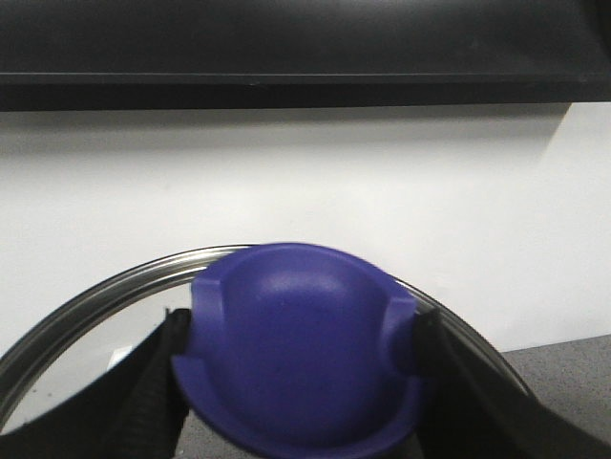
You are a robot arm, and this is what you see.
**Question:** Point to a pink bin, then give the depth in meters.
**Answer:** This image doesn't seem to have a pink bin in it.

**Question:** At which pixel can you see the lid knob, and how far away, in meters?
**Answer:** column 301, row 348, 0.11 m

